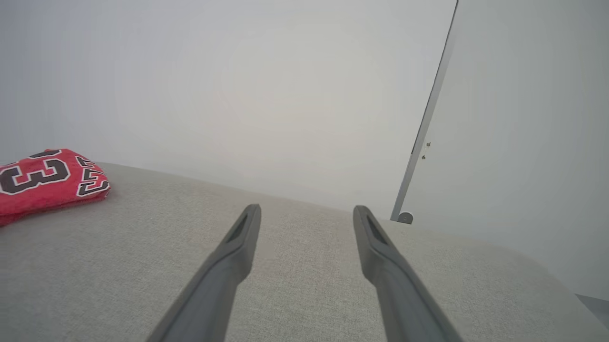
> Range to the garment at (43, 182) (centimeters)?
Roughly 32.0 cm.
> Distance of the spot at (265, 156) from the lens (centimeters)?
The depth is 64.7 cm.
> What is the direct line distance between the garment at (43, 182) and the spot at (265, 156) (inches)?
Approximately 16.9 in.
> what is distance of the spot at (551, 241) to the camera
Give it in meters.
About 0.637 m.
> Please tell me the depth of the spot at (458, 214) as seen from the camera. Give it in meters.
It's 0.660 m away.
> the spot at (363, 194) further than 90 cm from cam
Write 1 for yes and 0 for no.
0
